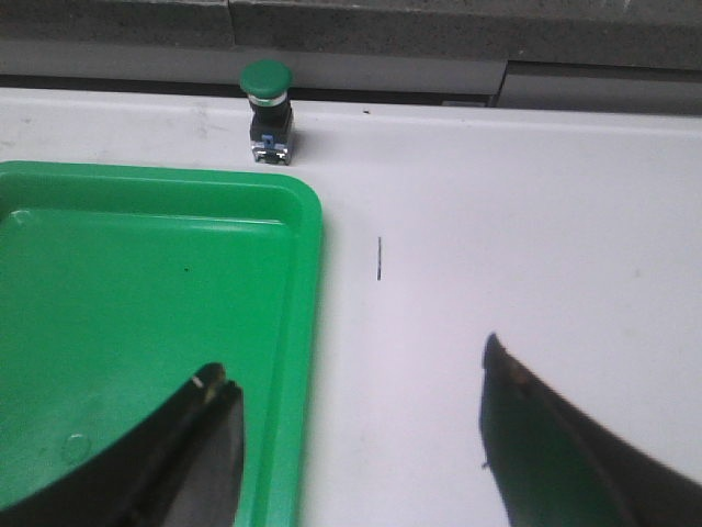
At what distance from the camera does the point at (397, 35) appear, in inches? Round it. 17 inches.
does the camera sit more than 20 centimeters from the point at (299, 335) Yes.
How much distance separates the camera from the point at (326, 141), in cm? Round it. 46 centimeters.
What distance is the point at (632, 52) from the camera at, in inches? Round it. 17 inches.
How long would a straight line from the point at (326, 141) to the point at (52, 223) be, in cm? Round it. 22 centimeters.
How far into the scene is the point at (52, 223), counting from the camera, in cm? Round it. 40 centimeters.
